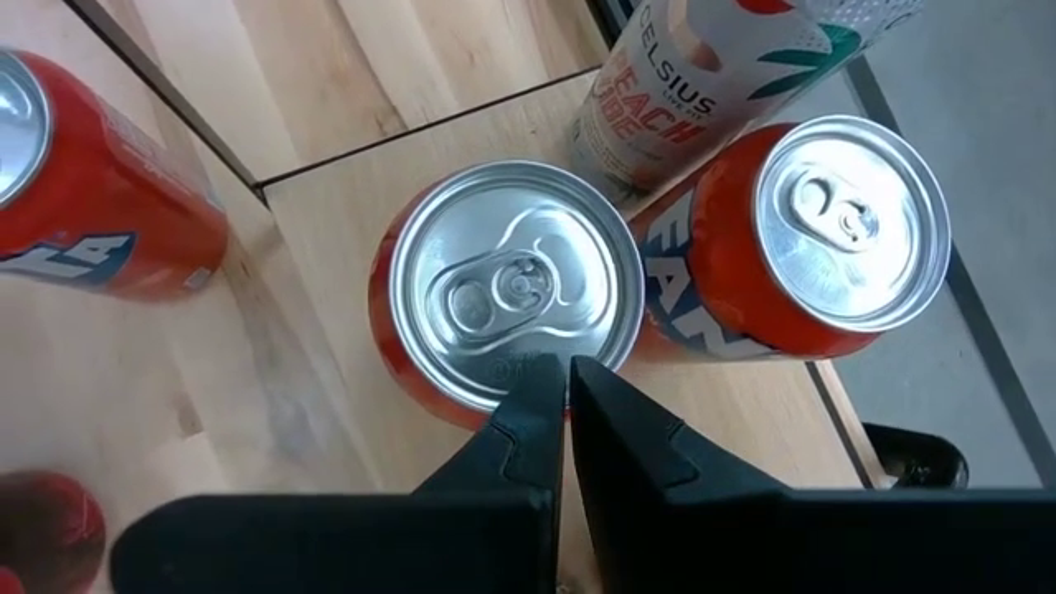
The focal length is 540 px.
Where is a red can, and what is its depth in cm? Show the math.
Location: (794, 245)
Edges: (787, 124), (793, 354)
Span in pixels = sqrt((793 - 787)^2 + (354 - 124)^2) = 230 px
Real span ≈ 5.7 cm
Depth = focal length * real span / span in pixels = 540 * 5.7 / 230 = 13.4 cm
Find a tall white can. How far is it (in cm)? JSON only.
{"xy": [716, 58], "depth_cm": 13.5}
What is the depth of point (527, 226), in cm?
11.6
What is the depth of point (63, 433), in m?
0.239
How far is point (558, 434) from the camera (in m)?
0.073
